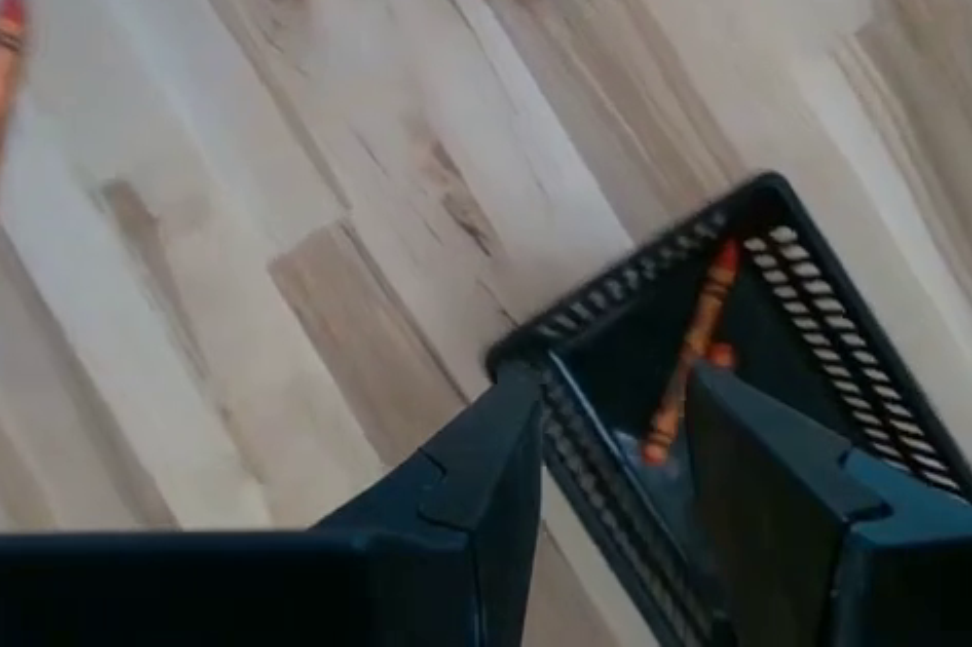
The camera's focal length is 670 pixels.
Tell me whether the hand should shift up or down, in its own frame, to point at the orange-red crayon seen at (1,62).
up
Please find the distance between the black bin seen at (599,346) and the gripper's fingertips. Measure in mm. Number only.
154
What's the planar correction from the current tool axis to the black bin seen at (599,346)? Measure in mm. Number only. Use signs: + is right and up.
[4, -62]
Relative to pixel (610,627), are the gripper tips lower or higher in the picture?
higher
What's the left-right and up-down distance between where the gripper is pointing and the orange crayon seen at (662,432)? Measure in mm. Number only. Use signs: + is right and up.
[30, -94]
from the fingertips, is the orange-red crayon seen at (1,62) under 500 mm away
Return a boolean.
true
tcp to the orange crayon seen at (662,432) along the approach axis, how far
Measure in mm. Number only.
128
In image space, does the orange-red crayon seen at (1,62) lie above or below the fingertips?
above
